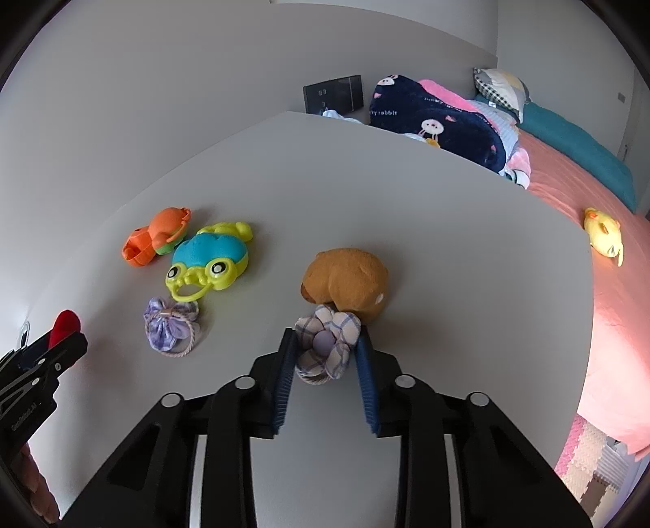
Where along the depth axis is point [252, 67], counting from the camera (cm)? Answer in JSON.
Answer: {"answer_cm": 27.6}
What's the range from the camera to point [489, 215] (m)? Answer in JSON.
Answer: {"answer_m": 0.177}
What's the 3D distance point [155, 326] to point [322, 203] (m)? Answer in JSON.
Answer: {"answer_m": 0.154}
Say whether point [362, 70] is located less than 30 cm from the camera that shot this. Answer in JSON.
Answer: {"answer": false}
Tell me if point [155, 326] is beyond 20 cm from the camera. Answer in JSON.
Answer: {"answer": false}
